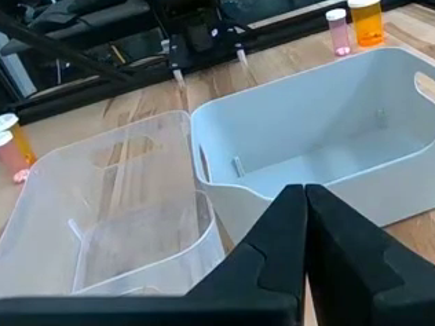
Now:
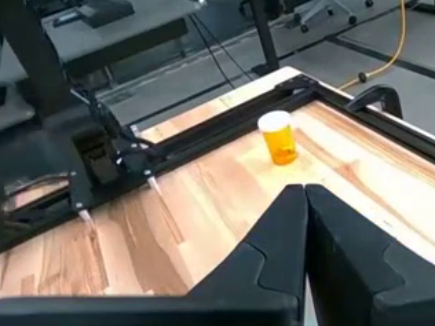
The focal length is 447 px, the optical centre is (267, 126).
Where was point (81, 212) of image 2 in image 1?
[176, 71]
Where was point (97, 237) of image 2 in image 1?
[185, 91]
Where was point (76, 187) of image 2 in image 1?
[174, 55]
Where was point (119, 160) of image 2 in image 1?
[214, 31]
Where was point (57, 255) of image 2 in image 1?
[150, 101]
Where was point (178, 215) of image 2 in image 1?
[260, 78]
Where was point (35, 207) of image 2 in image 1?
[139, 66]
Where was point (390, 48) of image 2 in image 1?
out of view
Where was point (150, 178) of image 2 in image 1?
[240, 50]
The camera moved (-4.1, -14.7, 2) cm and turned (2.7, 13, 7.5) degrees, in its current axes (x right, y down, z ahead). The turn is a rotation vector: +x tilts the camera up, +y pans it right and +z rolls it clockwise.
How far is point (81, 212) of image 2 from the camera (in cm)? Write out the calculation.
In image 1: (176, 71)
Lens distortion: small
Corrected for the turn = (176, 71) rotated by (-2.7, -13, -7.5) degrees = (58, 109)
Parallax in y = 109 - 212 = -103 px
Pixels from centre = 109 - 126 = -17 px
Depth = (focal length × move down - pixels from centre × move ahead) / parallax = (447 × (-14.7) - (-17) × 2) / (-103) = (-6570.9 - (-34)) / (-103) = -6536.9 / (-103) = 63.5 cm
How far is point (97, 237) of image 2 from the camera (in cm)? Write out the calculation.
In image 1: (185, 91)
Lens distortion: small
Corrected for the turn = (185, 91) rotated by (-2.7, -13, -7.5) degrees = (71, 129)
Parallax in y = 129 - 237 = -108 px
Pixels from centre = 129 - 126 = 3 px
Depth = (focal length × move down - pixels from centre × move ahead) / parallax = (447 × (-14.7) - 3 × 2) / (-108) = (-6570.9 - 6) / (-108) = -6576.9 / (-108) = 60.9 cm
